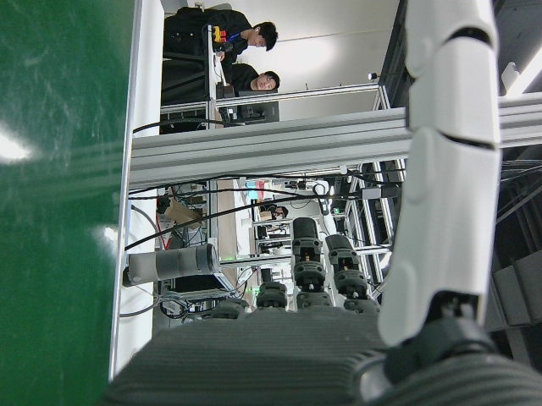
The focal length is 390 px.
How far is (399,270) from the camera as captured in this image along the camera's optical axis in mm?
172

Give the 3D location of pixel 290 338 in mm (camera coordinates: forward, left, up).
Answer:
(183, -8, -62)

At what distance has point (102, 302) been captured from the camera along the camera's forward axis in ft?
0.894

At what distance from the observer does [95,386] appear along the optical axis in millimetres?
254

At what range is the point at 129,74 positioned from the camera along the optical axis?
1.220 ft

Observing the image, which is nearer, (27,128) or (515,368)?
(515,368)

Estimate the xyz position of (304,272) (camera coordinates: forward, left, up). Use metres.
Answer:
(0.351, -0.029, -0.060)

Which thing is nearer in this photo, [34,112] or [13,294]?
[13,294]

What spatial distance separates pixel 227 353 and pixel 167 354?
27mm

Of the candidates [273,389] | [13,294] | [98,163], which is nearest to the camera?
[273,389]

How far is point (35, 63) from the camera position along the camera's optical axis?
0.714ft

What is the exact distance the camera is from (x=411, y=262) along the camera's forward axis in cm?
16.8

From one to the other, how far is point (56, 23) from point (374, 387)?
27.0cm

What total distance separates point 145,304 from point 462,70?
1037 mm

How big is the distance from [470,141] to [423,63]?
0.044m

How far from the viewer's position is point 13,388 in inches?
7.13

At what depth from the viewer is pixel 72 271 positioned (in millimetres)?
237

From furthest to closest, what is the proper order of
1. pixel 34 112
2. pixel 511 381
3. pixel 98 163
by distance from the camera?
1. pixel 98 163
2. pixel 34 112
3. pixel 511 381

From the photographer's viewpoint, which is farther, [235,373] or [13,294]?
[13,294]

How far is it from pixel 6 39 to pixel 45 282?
0.414ft

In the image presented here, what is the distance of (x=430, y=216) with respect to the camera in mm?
164

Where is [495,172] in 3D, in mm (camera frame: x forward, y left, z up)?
(164, -94, 14)

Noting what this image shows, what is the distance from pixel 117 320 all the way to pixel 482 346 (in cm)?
24.7
